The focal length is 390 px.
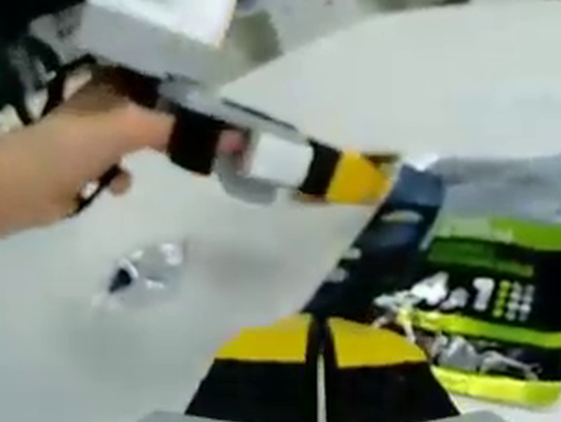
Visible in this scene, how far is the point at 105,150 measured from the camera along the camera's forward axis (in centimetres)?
16.4

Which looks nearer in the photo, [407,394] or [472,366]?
[407,394]

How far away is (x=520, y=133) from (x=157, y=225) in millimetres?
287

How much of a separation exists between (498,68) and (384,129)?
173 mm

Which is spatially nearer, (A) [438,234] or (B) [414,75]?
(A) [438,234]

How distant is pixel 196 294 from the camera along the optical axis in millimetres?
224

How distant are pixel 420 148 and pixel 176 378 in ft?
0.72

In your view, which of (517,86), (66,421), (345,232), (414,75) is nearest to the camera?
(66,421)

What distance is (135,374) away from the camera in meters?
0.18

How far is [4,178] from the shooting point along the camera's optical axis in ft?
0.50

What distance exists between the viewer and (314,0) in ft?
7.14

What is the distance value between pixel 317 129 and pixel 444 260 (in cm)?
22.1

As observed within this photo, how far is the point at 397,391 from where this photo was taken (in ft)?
0.25

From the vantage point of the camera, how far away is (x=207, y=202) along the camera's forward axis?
0.32 m

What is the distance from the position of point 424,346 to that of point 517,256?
0.06m

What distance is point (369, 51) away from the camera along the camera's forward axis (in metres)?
0.58

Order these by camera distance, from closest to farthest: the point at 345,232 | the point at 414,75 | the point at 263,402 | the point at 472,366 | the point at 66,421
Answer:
the point at 263,402 → the point at 472,366 → the point at 66,421 → the point at 345,232 → the point at 414,75

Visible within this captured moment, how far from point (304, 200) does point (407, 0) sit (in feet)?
7.21

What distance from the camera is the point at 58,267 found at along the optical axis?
0.986 ft

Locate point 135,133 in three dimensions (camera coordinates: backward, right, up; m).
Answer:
(-0.164, -0.065, 0.032)

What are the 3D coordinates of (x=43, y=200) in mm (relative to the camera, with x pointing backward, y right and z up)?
(-167, -114, 0)

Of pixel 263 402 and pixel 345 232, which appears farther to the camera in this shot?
pixel 345 232

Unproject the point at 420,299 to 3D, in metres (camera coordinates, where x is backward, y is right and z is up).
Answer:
(-0.162, 0.059, -0.040)
